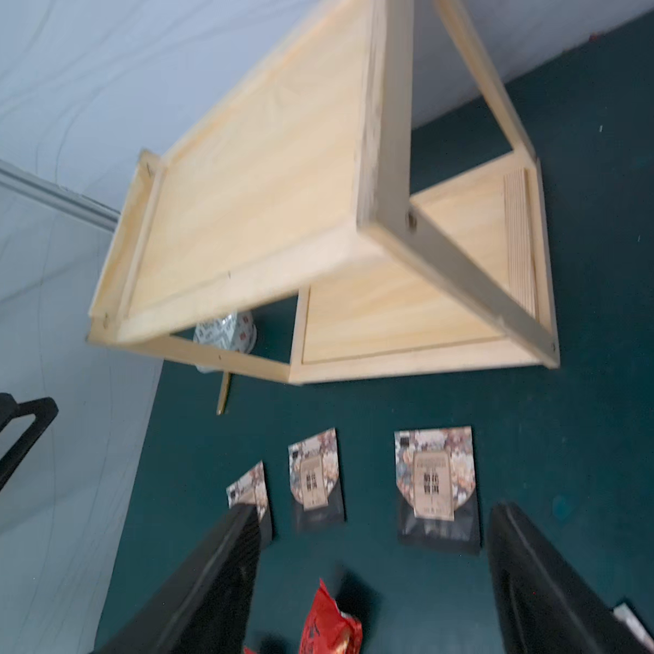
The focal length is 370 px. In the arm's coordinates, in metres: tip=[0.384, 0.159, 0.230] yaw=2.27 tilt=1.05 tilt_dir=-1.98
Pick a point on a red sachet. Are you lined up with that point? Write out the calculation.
Red sachet: at (332, 632)
Spot straight below the gripper: (566, 510)
Offset right in the picture ≈ -0.194 m
Offset up in the picture ≈ -0.092 m
Picture right, in the arm's axes = (cos(yaw), sin(yaw)) = (cos(2.27), sin(2.27)) = (-0.644, 0.765)
Picture up, in the arm's axes = (-sin(yaw), cos(yaw)) = (-0.765, -0.644)
Move = offset right * picture right + offset up * picture up = -0.194 * (-0.644, 0.765) + (-0.092) * (-0.765, -0.644) = (0.195, -0.089) m
New position = tip + move = (0.384, 0.159) + (0.195, -0.089) = (0.579, 0.070) m
Distance to move = sqrt(0.195^2 + (-0.089)^2) = 0.214 m
Lined up (within 0.02 m)? 0.214 >= 0.02, so no
